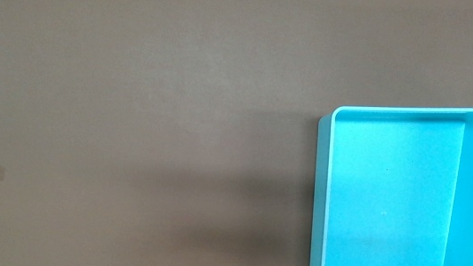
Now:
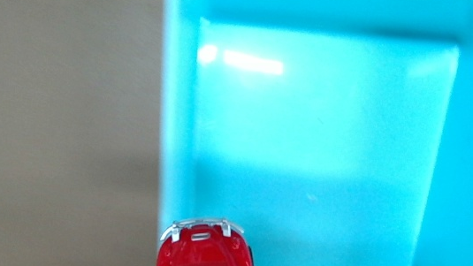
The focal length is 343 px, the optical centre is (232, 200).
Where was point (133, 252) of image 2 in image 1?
[280, 251]
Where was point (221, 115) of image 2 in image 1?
[332, 171]
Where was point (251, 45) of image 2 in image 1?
[349, 132]
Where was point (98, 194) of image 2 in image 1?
[261, 219]
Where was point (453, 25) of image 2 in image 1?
[461, 118]
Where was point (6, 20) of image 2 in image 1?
[216, 129]
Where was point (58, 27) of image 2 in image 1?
[243, 130]
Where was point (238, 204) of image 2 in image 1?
[342, 220]
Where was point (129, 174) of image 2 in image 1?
[280, 207]
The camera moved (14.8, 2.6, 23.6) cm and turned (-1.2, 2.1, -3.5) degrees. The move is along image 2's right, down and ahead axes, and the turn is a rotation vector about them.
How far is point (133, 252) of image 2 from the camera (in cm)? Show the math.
Match in image 1: (280, 251)
Lens distortion: small
Without the rotation = (280, 251) rotated by (1.2, -2.1, 3.5) degrees = (264, 246)
Parallax in x = 264 - 133 = 131 px
Pixels from centre = 264 - 232 = 32 px
Depth = (focal length · move right - pixels from centre · move ahead) / parallax = (343 · 14.8 - 32 · 23.6) / 131 = (5076.4 - 755.2) / 131 = 4321.2 / 131 = 33.0 cm
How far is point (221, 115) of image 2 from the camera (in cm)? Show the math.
Match in image 1: (332, 171)
Lens distortion: small
Without the rotation = (332, 171) rotated by (1.2, -2.1, 3.5) degrees = (320, 170)
Parallax in x = 320 - 221 = 99 px
Pixels from centre = 320 - 232 = 88 px
Depth = (focal length · move right - pixels from centre · move ahead) / parallax = (343 · 14.8 - 88 · 23.6) / 99 = (5076.4 - 2076.8) / 99 = 2999.6 / 99 = 30.3 cm
